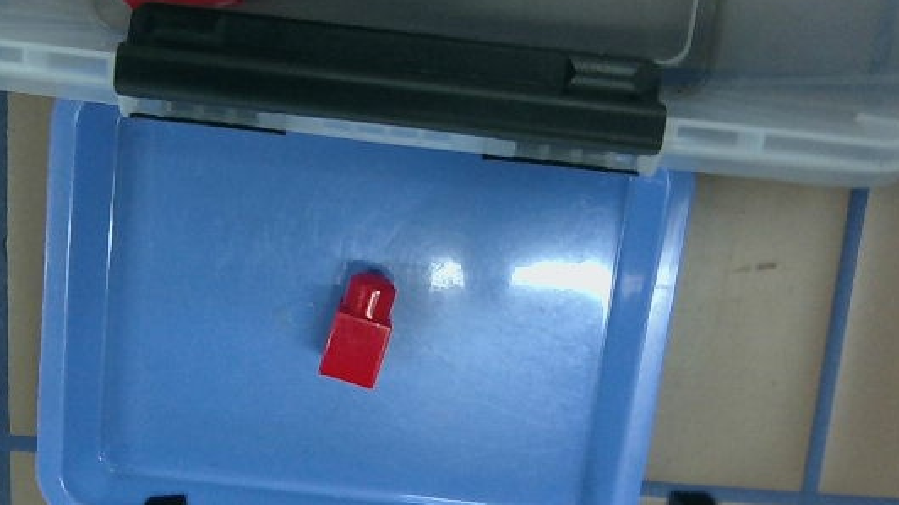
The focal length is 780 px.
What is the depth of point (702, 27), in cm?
41.5
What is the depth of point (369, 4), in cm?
41.5
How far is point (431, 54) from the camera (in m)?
0.259
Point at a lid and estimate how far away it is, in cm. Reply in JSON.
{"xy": [207, 245], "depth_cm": 44.0}
